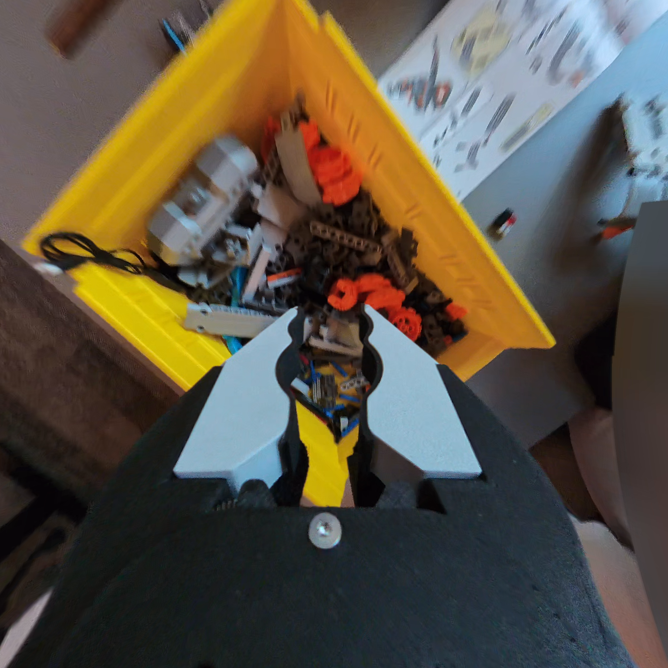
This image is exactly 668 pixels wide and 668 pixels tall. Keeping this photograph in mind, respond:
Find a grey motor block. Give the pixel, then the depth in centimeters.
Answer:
(204,202), 20.1 centimeters

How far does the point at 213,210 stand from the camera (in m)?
0.206

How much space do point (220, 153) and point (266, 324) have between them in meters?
0.129

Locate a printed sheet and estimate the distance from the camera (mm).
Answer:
(488,89), 244 mm

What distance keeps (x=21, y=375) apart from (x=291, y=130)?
1.360 meters

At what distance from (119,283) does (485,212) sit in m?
0.324

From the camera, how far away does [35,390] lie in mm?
1006

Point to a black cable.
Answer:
[88,252]

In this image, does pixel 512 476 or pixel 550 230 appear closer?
pixel 512 476

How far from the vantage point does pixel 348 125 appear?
19.4 cm

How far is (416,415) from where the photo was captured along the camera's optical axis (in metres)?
0.076

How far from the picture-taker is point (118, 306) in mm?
192

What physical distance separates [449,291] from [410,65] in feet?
0.640

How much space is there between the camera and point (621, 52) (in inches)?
9.78

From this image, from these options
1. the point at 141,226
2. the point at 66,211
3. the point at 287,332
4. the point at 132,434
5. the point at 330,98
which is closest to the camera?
the point at 287,332

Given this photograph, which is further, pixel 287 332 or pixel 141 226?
pixel 141 226

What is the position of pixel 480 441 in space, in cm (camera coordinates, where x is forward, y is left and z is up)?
(6.9, -3.6, -2.7)

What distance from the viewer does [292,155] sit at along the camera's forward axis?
0.208 m

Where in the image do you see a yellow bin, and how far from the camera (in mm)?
(223, 107), 184 mm

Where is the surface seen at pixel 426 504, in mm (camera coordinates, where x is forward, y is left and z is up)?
(63, -21, -38)

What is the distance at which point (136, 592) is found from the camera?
4.3 cm
